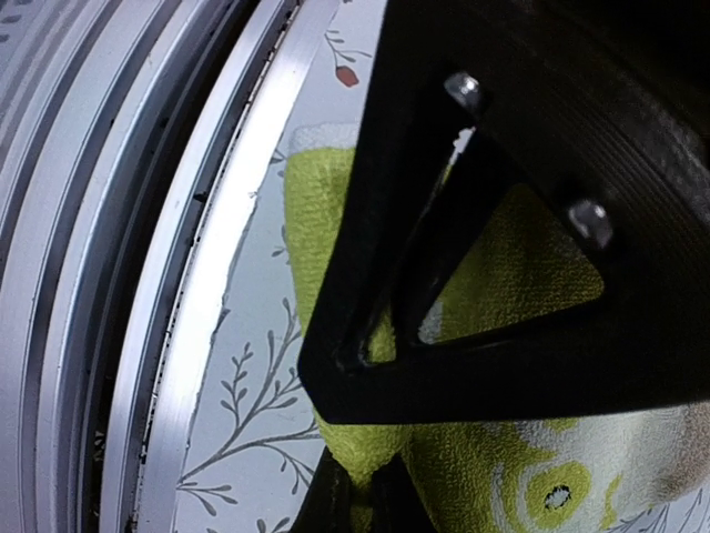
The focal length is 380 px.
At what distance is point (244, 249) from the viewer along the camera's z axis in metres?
0.102

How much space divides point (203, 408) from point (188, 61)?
0.113m

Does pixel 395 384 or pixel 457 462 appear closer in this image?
pixel 395 384

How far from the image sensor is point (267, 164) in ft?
0.347

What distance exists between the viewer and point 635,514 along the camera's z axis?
101 millimetres

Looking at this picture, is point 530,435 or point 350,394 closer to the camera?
point 350,394

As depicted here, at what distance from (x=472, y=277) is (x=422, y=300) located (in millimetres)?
24

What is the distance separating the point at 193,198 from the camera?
121 mm

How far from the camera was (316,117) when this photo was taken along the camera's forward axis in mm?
107

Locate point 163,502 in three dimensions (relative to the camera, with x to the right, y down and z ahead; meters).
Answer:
(-0.069, 0.085, 0.104)

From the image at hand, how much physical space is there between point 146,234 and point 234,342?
5.5cm

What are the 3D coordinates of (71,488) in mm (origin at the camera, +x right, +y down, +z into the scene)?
(-111, 87, 100)

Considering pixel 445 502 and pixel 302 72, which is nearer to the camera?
pixel 445 502

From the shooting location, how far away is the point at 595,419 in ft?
0.308

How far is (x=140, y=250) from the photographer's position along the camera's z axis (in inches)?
4.72

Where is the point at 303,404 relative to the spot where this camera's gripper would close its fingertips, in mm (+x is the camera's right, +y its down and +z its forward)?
(-16, -13, 7)

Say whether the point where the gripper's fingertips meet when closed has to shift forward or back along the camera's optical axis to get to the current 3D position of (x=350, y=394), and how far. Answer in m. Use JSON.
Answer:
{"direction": "back", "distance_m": 0.024}

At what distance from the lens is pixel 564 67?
3.0cm

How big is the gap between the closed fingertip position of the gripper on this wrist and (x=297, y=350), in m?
0.035

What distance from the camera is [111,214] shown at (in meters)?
0.104

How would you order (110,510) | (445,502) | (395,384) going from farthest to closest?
(110,510), (445,502), (395,384)

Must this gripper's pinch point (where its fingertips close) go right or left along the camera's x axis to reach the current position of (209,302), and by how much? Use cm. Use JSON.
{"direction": "left", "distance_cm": 4.6}

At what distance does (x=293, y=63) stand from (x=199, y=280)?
0.259 feet

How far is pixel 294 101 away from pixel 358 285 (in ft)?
0.235

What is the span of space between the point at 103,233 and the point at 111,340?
4.1cm

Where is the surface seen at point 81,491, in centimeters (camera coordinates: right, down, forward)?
(-11.3, 9.3, 10.6)

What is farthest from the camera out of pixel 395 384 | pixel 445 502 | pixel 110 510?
pixel 110 510
